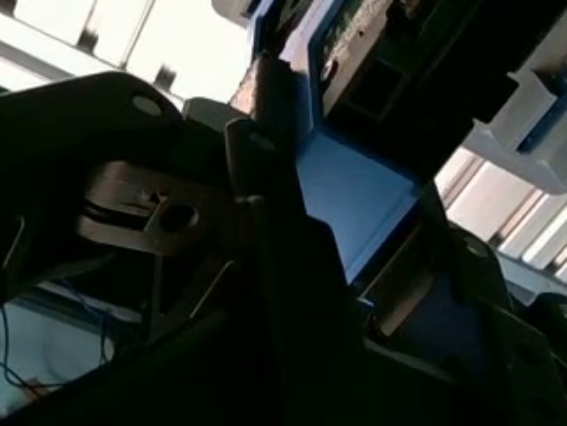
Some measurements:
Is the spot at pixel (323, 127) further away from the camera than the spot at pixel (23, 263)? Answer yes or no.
Yes.
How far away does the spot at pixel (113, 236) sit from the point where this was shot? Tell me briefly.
Somewhere near 0.107 m.
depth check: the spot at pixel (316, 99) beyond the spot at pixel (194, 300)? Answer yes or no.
Yes.
